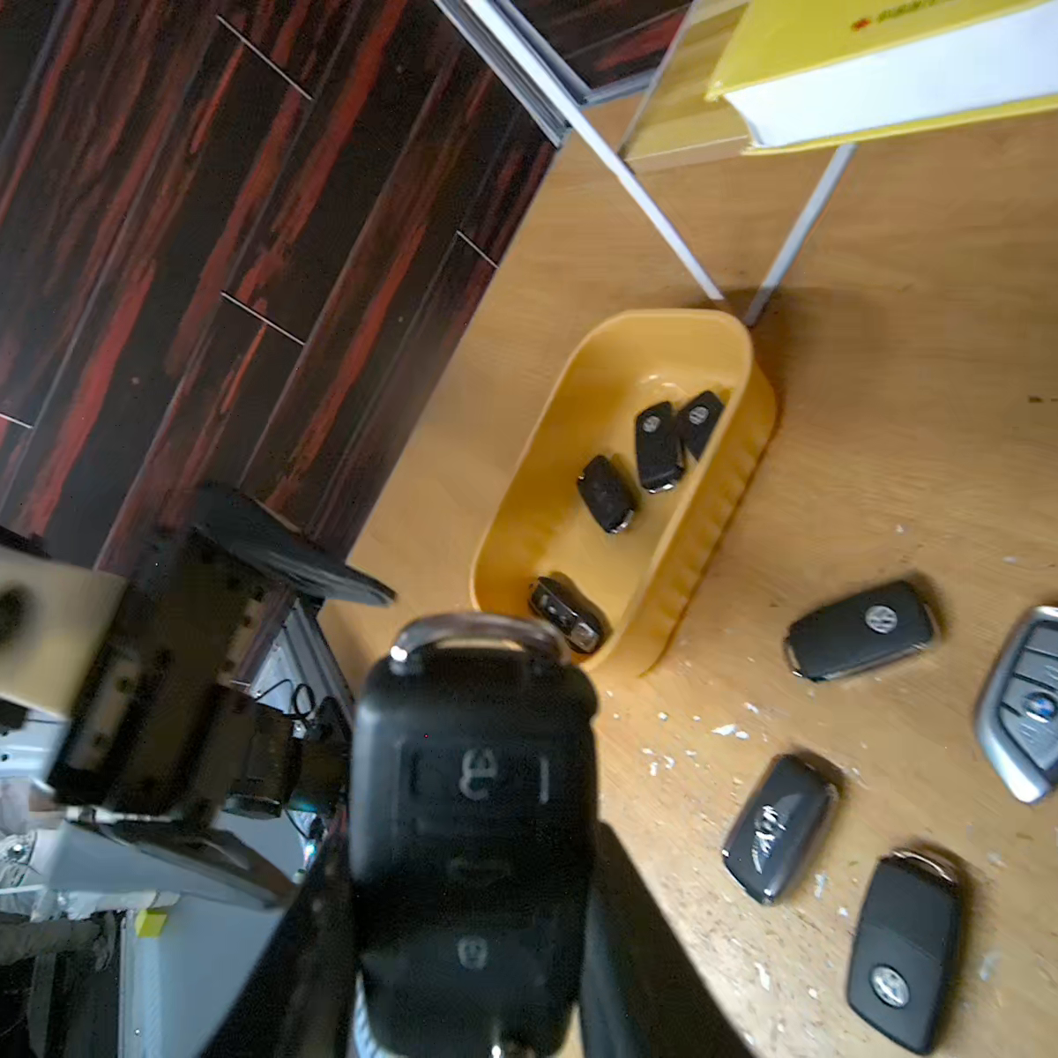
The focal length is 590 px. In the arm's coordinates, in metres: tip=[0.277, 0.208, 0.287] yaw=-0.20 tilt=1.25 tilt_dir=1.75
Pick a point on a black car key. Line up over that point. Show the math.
Black car key: at (905, 957)
Spot straight below the gripper: (931, 934)
Gap right in the picture ≈ -0.012 m
Gap up in the picture ≈ -0.007 m
Picture right, in the arm's axes = (cos(yaw), sin(yaw)) = (cos(-0.20), sin(-0.20)) = (0.980, -0.199)
Picture up, in the arm's axes = (-sin(yaw), cos(yaw)) = (0.199, 0.980)
Move = gap right × picture right + gap up × picture up = -0.012 × (0.980, -0.199) + (-0.007) × (0.199, 0.980) = (-0.013, -0.004) m
Target = tip + move = (0.277, 0.208) + (-0.013, -0.004) = (0.264, 0.204) m
Distance to move = √((-0.013)² + (-0.004)²) = 0.014 m
Lined up before moving (within 0.02 m)? 0.014 < 0.02, so yes
